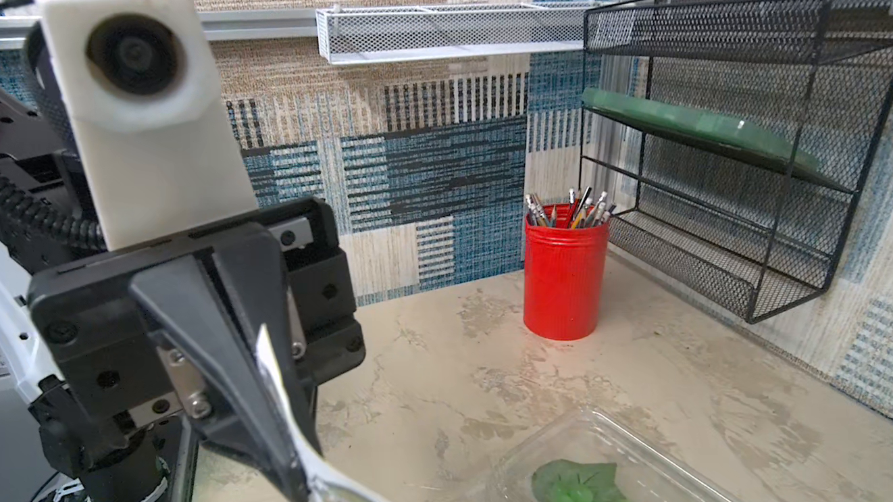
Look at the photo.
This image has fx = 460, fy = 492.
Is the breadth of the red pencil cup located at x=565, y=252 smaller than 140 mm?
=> yes
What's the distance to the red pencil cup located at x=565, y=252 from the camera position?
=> I'd estimate 589 mm.
